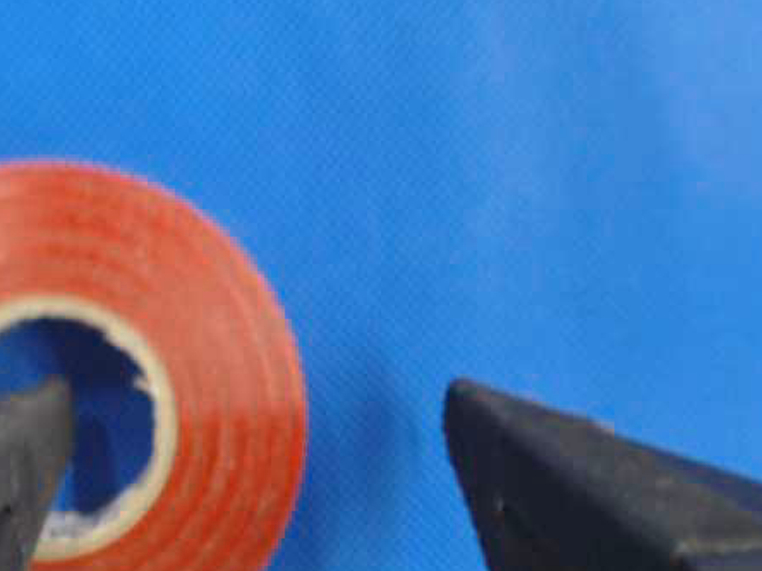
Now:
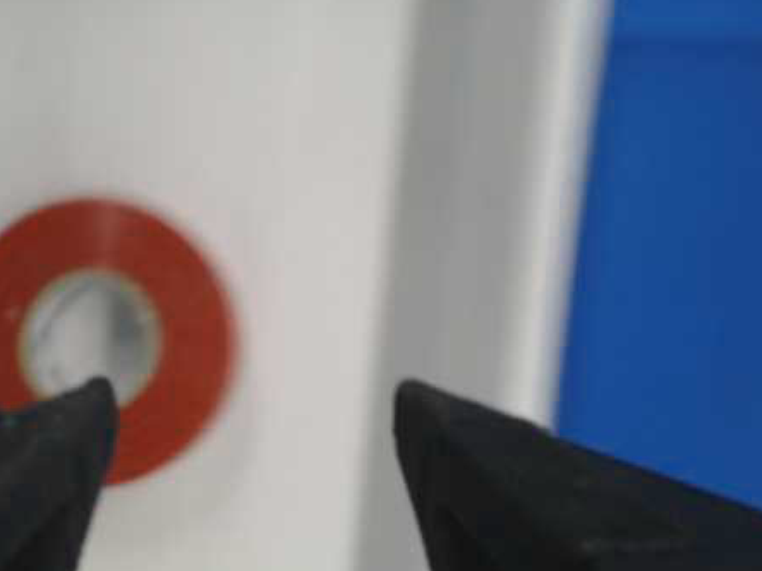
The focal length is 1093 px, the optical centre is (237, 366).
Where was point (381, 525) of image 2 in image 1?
out of view
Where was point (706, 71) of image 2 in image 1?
out of view
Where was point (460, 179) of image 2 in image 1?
out of view
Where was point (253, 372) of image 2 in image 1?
out of view
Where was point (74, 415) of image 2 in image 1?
on the gripper
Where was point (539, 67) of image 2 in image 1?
out of view
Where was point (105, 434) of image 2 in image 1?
on the gripper
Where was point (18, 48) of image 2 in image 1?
out of view
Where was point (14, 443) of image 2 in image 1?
on the gripper
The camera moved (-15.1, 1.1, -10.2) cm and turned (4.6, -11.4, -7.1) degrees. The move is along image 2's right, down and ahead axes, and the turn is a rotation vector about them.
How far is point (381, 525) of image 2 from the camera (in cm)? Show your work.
Same point in image 1: out of view, so can't triangulate
Depth by eye ≈ 29.1 cm
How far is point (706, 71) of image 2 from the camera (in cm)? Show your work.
Same point in image 1: out of view, so can't triangulate
Depth by eye ≈ 28.5 cm
